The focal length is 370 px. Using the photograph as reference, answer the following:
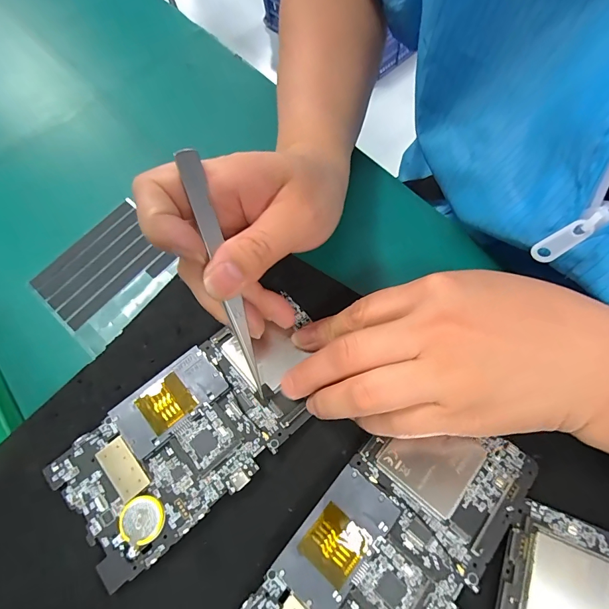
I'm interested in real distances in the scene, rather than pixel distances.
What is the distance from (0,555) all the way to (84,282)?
162mm

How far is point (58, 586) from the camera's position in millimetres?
170

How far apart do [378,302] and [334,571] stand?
0.13m

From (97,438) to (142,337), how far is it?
61 millimetres

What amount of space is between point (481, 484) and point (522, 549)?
0.097 feet

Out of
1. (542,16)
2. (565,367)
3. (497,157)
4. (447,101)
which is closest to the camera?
(565,367)

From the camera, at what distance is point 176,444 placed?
195 mm

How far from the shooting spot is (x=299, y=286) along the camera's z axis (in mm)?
237

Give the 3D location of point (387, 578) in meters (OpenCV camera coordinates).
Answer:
(0.038, 0.123, 0.167)

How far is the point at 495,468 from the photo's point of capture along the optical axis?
18.5 cm

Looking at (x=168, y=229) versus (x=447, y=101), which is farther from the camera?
(x=447, y=101)

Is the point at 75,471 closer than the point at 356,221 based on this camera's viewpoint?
Yes

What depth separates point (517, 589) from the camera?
16.3 cm

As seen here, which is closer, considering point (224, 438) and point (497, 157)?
point (224, 438)

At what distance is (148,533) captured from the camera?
0.574 feet

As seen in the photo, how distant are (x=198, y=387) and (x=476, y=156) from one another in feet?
0.71

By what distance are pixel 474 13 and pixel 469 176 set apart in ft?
0.28

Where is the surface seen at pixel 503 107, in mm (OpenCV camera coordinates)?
(113, -112, 211)

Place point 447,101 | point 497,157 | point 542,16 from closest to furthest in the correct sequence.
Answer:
1. point 542,16
2. point 497,157
3. point 447,101

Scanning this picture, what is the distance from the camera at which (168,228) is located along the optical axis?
15.4 cm

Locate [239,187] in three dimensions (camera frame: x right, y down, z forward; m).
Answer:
(-0.030, -0.054, 0.171)

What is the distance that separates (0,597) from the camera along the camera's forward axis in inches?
6.60

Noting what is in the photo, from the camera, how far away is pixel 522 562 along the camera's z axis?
168 millimetres
